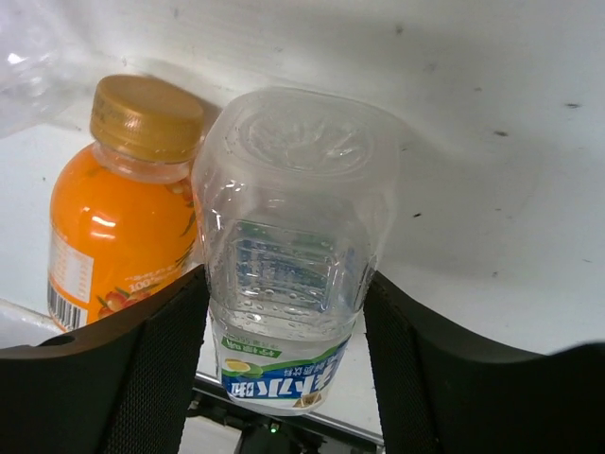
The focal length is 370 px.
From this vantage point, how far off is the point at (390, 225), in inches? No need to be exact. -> 7 in
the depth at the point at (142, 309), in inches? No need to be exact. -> 4 in
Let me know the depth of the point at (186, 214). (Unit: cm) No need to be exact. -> 16 cm
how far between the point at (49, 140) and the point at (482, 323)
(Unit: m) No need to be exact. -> 0.26 m
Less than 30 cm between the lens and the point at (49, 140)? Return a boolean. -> true
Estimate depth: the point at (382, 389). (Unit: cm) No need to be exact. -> 11 cm
